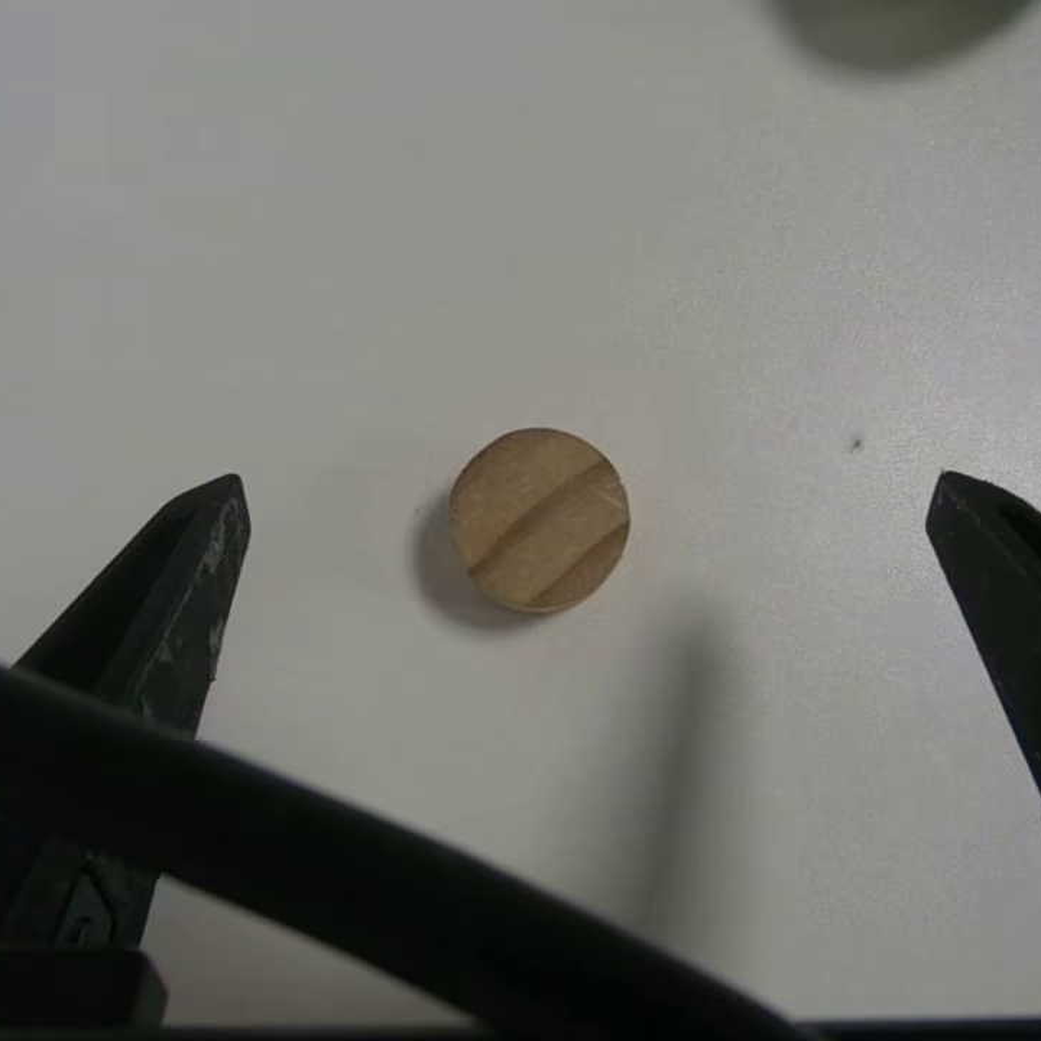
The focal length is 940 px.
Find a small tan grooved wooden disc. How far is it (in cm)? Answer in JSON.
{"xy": [540, 496], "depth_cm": 16.2}
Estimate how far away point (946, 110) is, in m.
0.193
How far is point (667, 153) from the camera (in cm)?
19.5
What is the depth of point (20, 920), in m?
0.063
